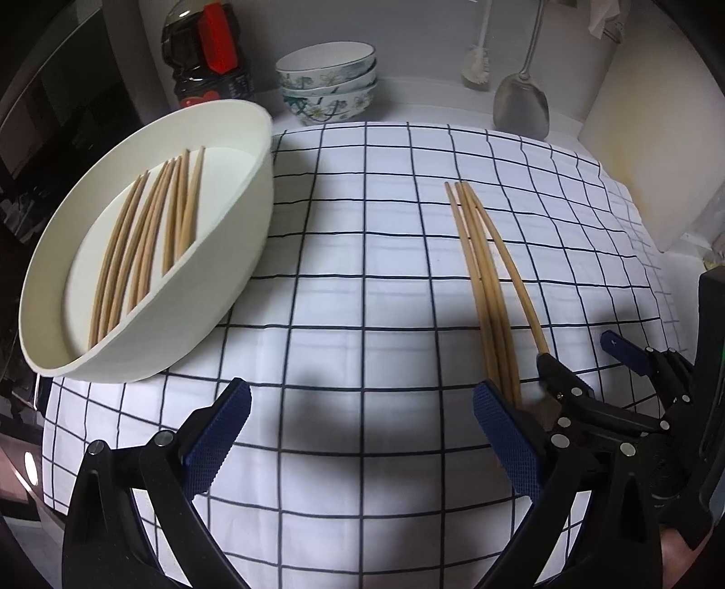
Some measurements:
Which object, the white oval bowl near (236,253) or pixel (368,341), has more distance to the camera?
pixel (368,341)

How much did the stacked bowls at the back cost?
Can't tell from the photo.

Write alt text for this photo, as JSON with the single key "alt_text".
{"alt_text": "Black gripper jaws over a white cloth with a dark grid pattern, with wooden sticks lying on the cloth and more in a white oval container to the left."}

So how far is the metal spatula near (520,104) from the checked cloth near (362,271)? A rough figure will do.
12 inches

How much farther from the camera is the metal spatula near (520,104) than the checked cloth near (362,271)? A rough figure will do.
2 inches

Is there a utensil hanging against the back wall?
Yes, a metal spatula is hanging there.

